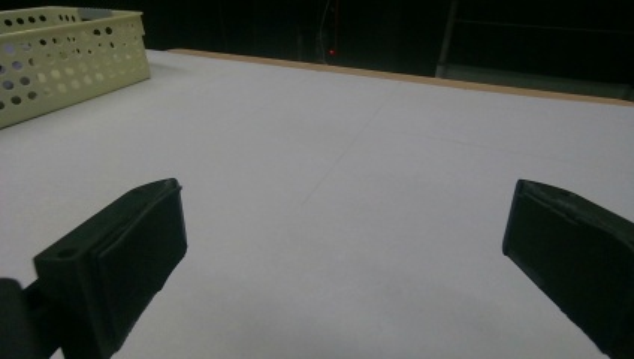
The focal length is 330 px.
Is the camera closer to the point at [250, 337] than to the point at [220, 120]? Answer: yes
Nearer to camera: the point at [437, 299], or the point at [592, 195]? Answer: point at [437, 299]
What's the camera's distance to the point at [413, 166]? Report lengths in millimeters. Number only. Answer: 259
